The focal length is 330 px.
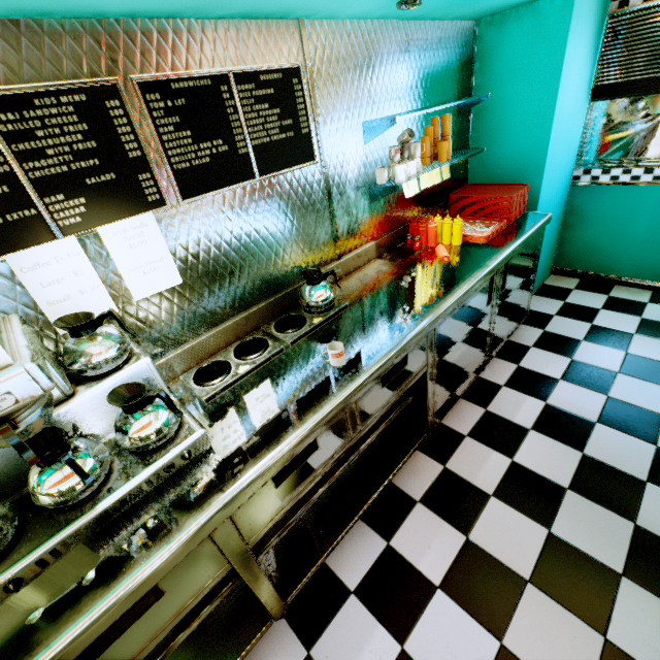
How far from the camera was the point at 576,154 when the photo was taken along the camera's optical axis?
3551 millimetres

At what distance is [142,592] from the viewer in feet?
3.42

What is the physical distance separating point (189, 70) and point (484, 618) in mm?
2962

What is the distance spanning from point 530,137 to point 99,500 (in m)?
3.88

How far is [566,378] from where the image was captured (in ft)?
9.33

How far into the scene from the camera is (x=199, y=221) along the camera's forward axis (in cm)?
169

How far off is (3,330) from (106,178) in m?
0.71

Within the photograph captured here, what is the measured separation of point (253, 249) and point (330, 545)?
180 centimetres

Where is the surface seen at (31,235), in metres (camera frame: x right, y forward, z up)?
(-1.14, 1.26, 0.36)

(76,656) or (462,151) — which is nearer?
(76,656)

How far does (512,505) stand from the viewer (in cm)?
208

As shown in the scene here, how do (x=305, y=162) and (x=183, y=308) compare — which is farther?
(x=305, y=162)

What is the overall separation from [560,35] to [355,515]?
3.76 meters

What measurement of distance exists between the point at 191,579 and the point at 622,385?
10.8 feet

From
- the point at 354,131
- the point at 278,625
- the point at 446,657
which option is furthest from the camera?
the point at 354,131

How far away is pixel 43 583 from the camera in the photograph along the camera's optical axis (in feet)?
3.44

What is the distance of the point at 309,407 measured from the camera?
4.87 ft

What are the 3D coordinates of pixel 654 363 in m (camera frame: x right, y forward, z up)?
(2.78, 2.83, -0.29)

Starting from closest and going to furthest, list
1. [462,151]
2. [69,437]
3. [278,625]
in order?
[69,437] < [278,625] < [462,151]

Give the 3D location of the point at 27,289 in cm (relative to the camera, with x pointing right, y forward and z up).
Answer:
(-119, 129, 16)

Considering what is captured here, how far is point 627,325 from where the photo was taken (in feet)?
10.7

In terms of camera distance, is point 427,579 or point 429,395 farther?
point 429,395

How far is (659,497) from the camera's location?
199cm
